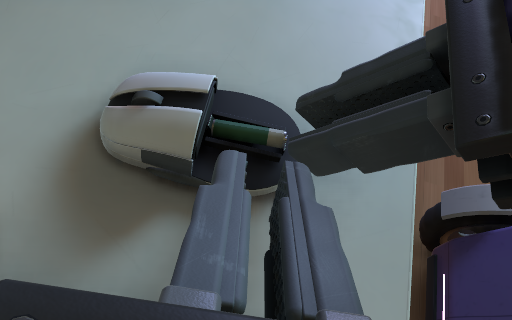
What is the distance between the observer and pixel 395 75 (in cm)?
17.4

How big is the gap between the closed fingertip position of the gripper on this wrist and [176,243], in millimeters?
78

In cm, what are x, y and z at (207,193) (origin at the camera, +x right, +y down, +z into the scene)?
(-1.5, 1.0, 11.4)

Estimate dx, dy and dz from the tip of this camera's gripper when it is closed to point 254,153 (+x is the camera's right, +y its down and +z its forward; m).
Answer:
(-0.002, -0.015, 0.071)

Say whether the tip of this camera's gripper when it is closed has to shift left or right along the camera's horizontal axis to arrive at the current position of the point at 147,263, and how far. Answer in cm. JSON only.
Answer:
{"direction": "left", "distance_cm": 5.8}

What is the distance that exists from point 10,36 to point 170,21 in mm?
108

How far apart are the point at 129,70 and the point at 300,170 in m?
0.170

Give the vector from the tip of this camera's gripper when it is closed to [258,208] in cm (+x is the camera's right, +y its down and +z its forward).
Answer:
(0.0, 1.8, 7.1)

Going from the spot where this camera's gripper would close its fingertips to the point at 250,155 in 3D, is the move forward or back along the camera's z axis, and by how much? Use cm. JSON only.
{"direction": "forward", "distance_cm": 7.4}

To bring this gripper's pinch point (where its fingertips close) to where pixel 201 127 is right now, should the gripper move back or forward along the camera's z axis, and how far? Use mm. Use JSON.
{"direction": "forward", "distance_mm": 62}

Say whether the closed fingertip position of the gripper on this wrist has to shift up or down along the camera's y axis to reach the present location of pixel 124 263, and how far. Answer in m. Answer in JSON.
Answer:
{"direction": "down", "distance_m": 0.043}

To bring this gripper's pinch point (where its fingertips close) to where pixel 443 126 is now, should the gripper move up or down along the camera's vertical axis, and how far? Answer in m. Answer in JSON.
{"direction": "up", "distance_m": 0.024}

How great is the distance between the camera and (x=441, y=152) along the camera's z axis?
6.46 inches

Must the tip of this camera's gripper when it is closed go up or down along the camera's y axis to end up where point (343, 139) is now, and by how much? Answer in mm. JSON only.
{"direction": "up", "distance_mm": 20}

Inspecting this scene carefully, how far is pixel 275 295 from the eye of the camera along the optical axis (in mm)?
114

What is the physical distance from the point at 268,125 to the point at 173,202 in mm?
73

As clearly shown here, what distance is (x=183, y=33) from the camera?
28.3 cm

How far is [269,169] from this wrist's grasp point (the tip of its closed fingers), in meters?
0.073

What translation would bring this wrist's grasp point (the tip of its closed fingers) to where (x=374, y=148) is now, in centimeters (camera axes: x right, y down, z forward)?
(5.3, -1.6, 1.9)

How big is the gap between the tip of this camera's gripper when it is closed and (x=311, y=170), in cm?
6.1
